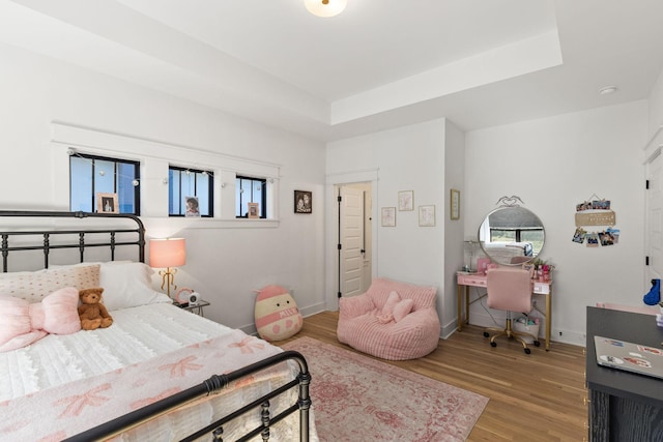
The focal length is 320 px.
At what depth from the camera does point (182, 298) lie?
315cm

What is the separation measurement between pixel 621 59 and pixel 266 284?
419cm

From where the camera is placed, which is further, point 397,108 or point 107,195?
point 397,108

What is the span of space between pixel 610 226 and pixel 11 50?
580 cm

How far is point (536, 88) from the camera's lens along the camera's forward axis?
3.08 meters

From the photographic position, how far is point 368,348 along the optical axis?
340 cm

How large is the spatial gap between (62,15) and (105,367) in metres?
2.26

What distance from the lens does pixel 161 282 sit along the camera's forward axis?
3.23m

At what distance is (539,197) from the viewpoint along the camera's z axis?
398 cm

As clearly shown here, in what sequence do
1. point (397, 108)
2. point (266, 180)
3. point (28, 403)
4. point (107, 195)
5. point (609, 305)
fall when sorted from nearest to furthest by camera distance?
1. point (28, 403)
2. point (609, 305)
3. point (107, 195)
4. point (397, 108)
5. point (266, 180)

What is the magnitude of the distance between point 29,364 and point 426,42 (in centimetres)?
352

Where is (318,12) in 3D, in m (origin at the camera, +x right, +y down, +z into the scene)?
(-0.09, -1.42, 2.16)

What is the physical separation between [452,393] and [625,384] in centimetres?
183

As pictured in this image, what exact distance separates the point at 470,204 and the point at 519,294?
1.44 meters

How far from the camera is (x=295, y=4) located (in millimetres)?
2371

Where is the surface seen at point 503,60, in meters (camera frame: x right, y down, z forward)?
(1.57, -1.46, 2.90)

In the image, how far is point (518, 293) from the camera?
3.48 metres

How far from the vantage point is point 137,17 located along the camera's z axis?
7.99 ft

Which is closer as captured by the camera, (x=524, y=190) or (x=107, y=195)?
(x=107, y=195)

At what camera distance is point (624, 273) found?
3473mm

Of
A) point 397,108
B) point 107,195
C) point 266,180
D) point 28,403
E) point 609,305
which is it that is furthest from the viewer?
point 266,180

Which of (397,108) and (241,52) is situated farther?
(397,108)

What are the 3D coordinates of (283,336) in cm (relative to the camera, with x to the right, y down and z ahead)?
(-59, 141, 387)
